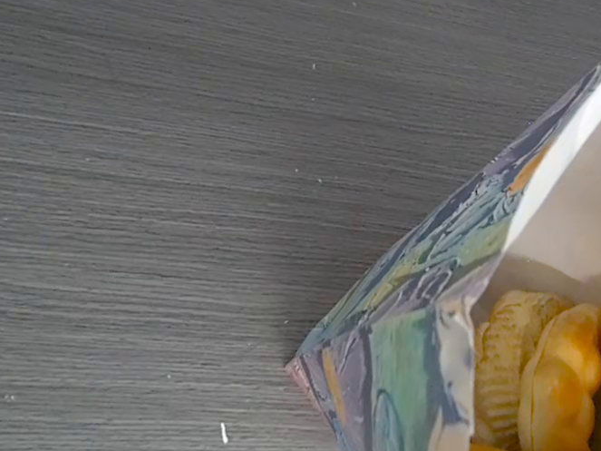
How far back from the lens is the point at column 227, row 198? 0.363 meters
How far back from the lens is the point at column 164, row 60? 0.383 meters
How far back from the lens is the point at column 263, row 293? 0.350 meters
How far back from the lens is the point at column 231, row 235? 0.358 meters
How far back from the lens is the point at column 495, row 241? 0.105 meters
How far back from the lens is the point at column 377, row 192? 0.375 meters
